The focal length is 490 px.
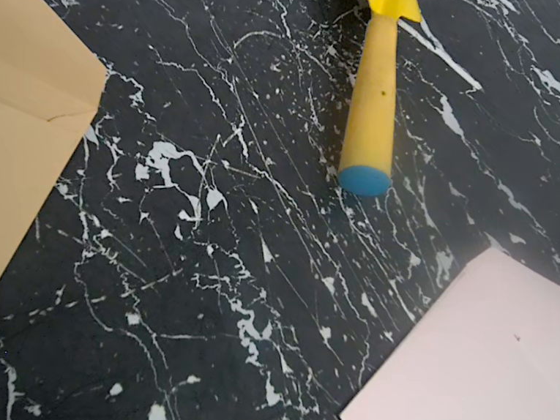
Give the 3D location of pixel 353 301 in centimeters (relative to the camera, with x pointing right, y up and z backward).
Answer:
(3.2, -3.8, -22.6)

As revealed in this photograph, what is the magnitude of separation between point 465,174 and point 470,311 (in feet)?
0.262

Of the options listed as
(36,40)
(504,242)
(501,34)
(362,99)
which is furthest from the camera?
(501,34)

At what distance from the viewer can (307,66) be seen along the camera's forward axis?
0.278 metres

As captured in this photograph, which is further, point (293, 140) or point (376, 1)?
point (376, 1)

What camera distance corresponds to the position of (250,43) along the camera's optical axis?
0.267 metres

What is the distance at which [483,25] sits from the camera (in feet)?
1.232

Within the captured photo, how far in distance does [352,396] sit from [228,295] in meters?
0.063

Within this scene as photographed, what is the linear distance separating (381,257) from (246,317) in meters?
0.078

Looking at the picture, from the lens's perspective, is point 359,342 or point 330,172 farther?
point 330,172

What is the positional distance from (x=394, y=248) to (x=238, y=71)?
116 millimetres

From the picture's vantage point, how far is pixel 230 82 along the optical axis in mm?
250

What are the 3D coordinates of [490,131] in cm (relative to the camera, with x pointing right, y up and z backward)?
(13.1, 4.7, -32.2)

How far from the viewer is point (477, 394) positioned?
234 mm

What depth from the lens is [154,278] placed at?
0.192 meters

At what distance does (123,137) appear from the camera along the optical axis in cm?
21.1

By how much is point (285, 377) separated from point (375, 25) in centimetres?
18.3

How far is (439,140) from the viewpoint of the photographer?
29.8 centimetres

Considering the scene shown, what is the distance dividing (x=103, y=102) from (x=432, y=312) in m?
0.178

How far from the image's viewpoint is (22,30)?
0.624 ft

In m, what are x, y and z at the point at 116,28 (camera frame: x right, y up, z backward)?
(-0.081, 0.084, -0.233)

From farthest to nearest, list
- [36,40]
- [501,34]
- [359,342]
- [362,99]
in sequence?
1. [501,34]
2. [362,99]
3. [359,342]
4. [36,40]

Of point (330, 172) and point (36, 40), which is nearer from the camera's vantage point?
point (36, 40)
